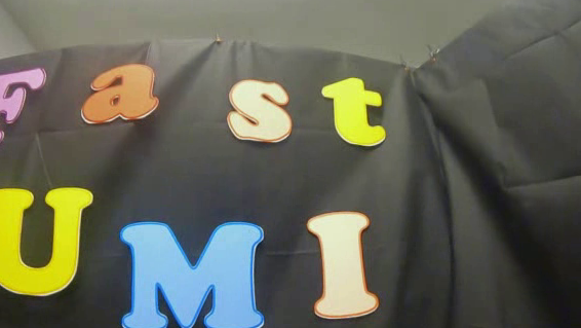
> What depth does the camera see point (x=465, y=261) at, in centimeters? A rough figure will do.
80 centimeters or so.
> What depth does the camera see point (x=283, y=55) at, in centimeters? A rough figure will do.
108 centimeters or so.
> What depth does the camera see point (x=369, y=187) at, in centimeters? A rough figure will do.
92 centimeters or so.
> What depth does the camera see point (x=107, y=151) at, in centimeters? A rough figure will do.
82 centimeters or so.
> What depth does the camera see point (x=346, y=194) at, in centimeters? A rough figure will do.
90 centimeters or so.
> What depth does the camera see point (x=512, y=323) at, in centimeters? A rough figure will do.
61 centimeters or so.
